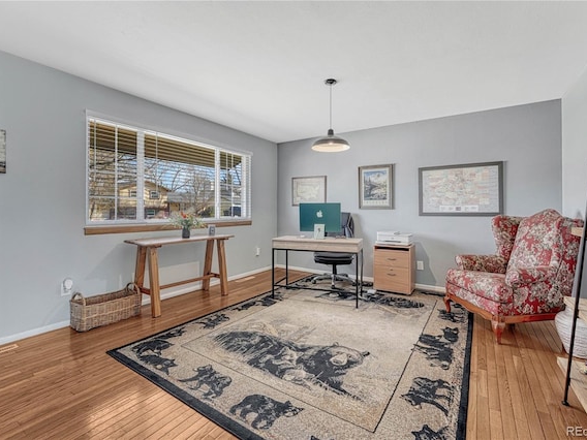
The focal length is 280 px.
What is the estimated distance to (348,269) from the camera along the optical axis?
478 centimetres

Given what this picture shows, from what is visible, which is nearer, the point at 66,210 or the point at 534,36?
the point at 534,36

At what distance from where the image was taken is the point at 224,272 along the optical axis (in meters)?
3.85

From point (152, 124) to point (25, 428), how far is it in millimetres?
3022

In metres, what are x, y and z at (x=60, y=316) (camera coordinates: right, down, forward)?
(-2.25, 0.94, 2.82)

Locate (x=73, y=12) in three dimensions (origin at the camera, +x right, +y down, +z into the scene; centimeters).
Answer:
(-146, -138, 194)

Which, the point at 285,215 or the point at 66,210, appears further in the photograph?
the point at 285,215

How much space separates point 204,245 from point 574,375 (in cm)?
391

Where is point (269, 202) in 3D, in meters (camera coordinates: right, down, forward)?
(-0.45, -0.33, 5.41)

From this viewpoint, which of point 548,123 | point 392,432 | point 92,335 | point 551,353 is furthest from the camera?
point 548,123

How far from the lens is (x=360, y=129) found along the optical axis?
453 cm

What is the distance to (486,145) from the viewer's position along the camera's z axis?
11.8 ft

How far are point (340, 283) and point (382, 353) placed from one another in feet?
7.11

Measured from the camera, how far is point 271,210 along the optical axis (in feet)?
17.9

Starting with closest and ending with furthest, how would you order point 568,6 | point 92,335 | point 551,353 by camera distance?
1. point 568,6
2. point 551,353
3. point 92,335

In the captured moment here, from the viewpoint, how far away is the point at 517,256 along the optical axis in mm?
2803

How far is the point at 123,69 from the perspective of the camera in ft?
8.89

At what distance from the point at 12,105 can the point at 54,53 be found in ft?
1.93

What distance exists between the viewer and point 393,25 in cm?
198

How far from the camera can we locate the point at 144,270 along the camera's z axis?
3.29 m

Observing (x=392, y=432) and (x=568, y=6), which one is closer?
(x=392, y=432)

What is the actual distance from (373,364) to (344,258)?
1915mm

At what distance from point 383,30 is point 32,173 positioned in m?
3.22
